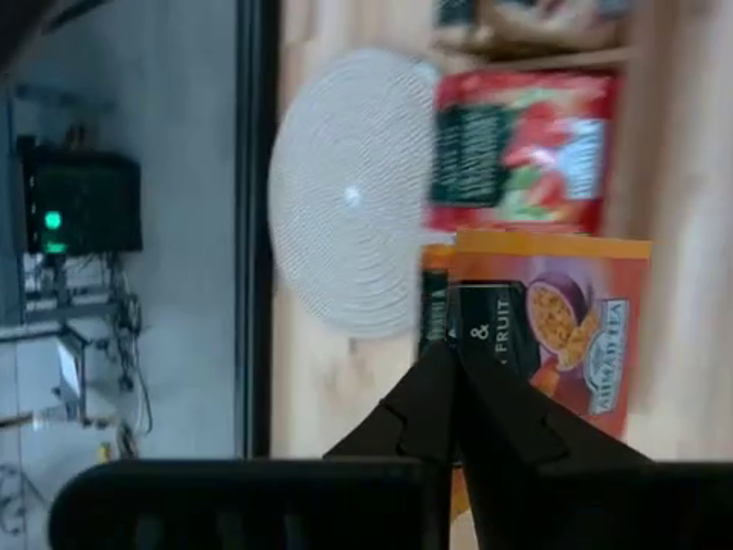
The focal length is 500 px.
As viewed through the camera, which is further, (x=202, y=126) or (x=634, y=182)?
(x=202, y=126)

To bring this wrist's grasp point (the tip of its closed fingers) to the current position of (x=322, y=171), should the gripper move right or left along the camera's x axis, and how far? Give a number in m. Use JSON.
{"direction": "left", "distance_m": 0.051}

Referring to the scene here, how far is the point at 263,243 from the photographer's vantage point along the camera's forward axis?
0.419 metres

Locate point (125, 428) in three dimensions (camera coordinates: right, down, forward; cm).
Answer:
(-134.8, 86.7, 289.6)

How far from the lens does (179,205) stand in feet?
7.447

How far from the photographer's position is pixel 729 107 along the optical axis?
193 mm

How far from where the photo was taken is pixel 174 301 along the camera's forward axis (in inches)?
93.95

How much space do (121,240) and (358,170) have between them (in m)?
2.479

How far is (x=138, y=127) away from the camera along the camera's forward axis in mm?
2485

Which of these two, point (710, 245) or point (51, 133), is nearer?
point (710, 245)

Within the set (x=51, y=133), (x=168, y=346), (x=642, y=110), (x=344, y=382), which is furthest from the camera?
(x=51, y=133)

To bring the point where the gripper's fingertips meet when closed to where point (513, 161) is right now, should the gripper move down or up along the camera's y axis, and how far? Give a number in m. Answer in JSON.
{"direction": "up", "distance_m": 0.068}

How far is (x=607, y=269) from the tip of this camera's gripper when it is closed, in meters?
0.050

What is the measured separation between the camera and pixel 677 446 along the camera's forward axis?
217 mm

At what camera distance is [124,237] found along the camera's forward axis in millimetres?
2518

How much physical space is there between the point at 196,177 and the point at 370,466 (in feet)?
7.467

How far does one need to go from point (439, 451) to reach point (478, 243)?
6.1 cm

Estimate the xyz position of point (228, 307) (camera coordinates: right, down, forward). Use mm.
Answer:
(-554, 134, 2063)

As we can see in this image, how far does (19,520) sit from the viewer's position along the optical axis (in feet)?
12.747

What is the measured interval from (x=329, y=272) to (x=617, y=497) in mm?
334

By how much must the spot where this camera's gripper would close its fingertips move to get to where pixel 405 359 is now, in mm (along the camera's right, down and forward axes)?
(7, 37, 223)

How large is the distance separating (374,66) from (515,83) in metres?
0.146

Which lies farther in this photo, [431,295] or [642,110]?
[431,295]

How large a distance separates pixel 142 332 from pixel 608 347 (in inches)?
110.88

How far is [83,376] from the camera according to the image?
10.007 feet

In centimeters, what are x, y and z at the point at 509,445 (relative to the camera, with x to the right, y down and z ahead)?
(1.9, 2.2, 6.3)

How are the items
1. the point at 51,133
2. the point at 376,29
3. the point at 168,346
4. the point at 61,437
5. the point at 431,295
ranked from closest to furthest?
the point at 431,295 < the point at 376,29 < the point at 168,346 < the point at 51,133 < the point at 61,437
